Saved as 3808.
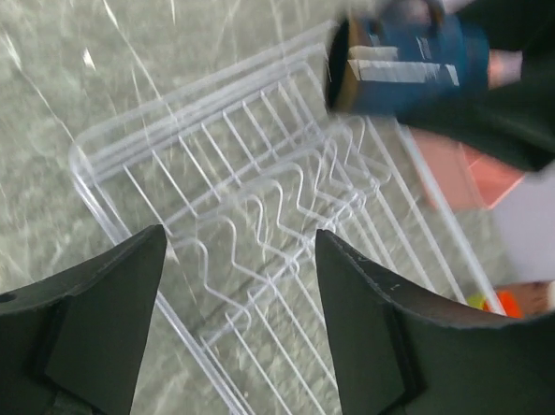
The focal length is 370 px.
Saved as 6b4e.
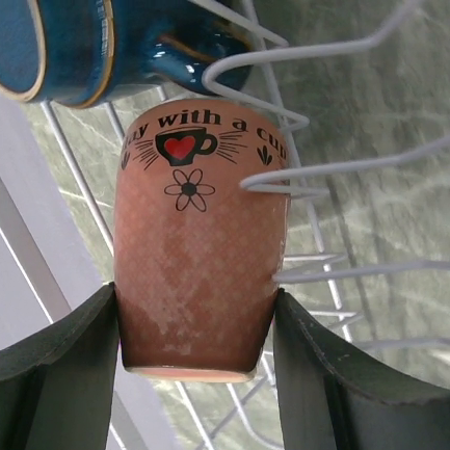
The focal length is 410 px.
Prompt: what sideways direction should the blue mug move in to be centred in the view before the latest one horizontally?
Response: Left.

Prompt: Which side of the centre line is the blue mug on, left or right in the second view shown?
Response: Left.

